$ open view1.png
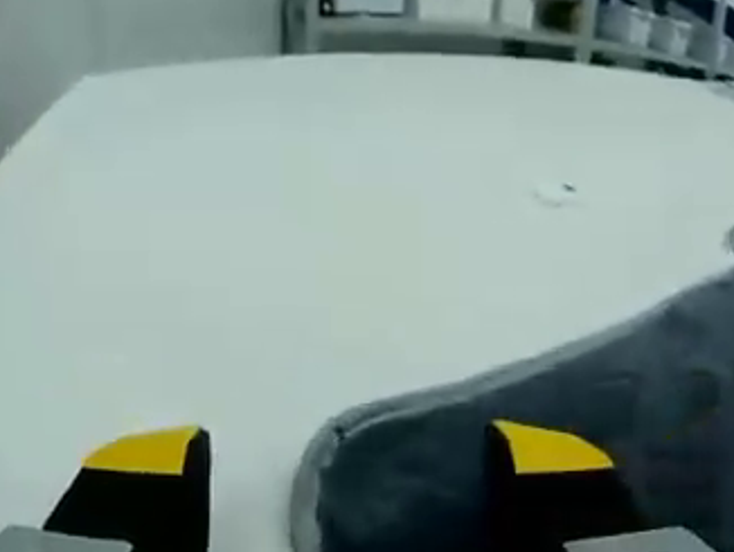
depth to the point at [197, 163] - 14.0 in
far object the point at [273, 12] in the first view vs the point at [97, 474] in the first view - the point at [273, 12] in the first view
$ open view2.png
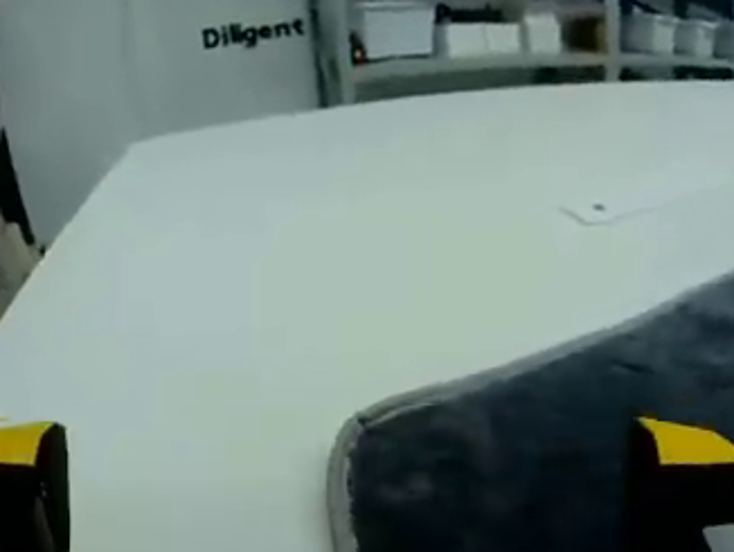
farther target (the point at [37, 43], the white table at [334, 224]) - the point at [37, 43]
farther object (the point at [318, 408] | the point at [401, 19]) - the point at [401, 19]
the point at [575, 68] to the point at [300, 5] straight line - 75.3 in
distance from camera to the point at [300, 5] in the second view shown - 94.0 in
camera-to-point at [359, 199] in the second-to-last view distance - 12.6 in
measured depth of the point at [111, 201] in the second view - 19.2 in
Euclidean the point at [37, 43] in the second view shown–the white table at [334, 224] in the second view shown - 103.6 in
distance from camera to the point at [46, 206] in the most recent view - 91.5 in
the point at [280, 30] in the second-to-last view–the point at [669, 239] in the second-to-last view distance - 102.0 in
